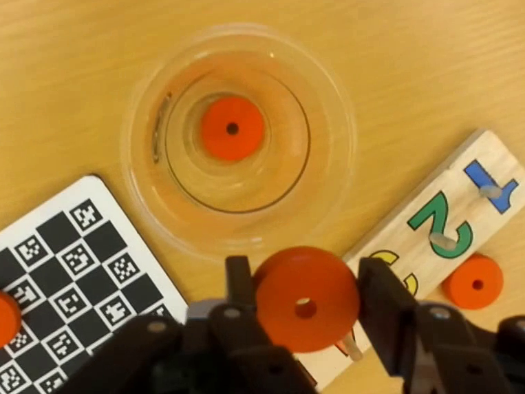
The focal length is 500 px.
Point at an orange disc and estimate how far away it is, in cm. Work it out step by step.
Position in the image: (307, 282)
Edges: (306, 353), (307, 247)
Size in pixels = √((307 − 306)² + (353 − 247)²) = 106 px
True size ≈ 3.6 cm
Distance = focal length × true size ÷ size in pixels = 500 × 3.6 ÷ 106 = 17.0 cm
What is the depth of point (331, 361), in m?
0.328
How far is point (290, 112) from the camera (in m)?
0.304
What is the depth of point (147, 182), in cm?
31.0
